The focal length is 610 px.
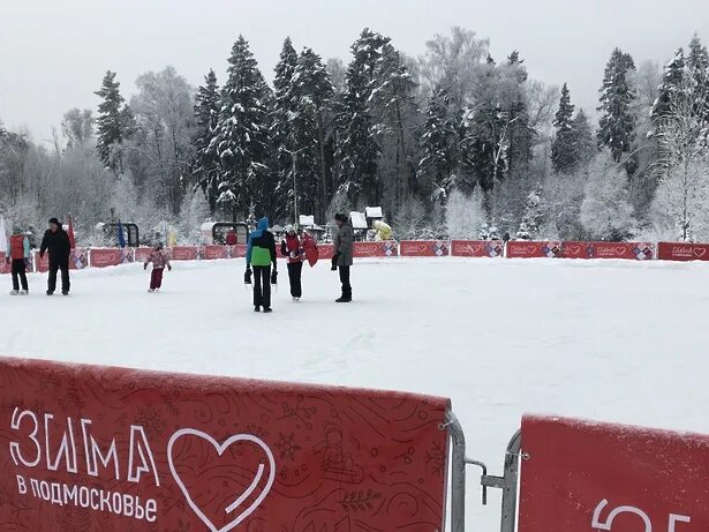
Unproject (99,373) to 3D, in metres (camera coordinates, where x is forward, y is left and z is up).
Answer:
(3.18, 1.30, -0.55)

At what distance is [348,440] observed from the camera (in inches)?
106

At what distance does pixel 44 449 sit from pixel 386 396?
6.62ft

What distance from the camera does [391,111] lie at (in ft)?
207

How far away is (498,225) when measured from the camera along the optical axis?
58989 millimetres

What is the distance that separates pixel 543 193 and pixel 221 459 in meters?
62.2

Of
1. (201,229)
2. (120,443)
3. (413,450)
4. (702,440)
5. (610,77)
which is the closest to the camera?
(702,440)

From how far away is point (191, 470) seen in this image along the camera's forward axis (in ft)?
9.89

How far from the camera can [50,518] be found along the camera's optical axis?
338 cm

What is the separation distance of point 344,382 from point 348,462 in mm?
4224

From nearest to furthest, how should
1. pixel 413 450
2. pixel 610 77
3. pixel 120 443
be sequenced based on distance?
pixel 413 450
pixel 120 443
pixel 610 77

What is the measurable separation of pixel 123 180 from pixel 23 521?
66138 mm

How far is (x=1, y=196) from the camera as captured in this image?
55543 mm

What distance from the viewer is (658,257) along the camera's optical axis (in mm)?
31638

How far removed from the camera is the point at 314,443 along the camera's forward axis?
277 centimetres

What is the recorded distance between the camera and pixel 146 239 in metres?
56.8

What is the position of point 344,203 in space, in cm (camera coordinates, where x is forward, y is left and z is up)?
(6406, 106, 650)

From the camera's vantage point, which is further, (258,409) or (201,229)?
(201,229)

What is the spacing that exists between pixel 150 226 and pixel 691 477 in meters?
64.5

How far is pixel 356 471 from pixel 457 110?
6359 centimetres

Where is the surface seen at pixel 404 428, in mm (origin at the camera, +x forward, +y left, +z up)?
(2612, -212, -694)

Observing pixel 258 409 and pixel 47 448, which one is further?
pixel 47 448

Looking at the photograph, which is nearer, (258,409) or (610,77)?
(258,409)
